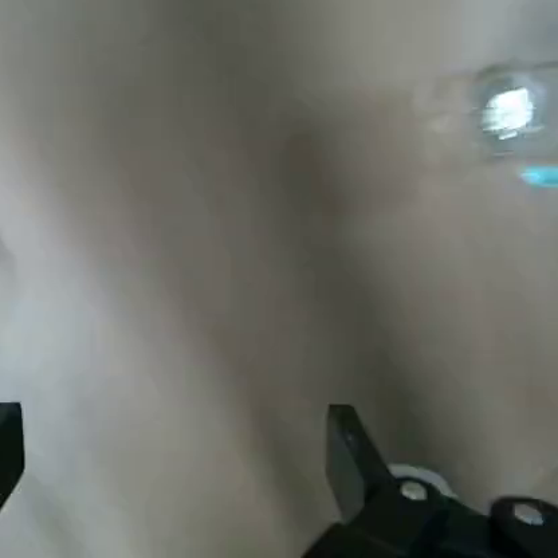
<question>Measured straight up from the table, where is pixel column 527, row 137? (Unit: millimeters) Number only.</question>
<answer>26</answer>
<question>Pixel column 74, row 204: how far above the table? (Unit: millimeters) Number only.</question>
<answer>0</answer>
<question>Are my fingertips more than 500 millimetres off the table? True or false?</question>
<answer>false</answer>
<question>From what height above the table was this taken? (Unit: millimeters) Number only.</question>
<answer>406</answer>
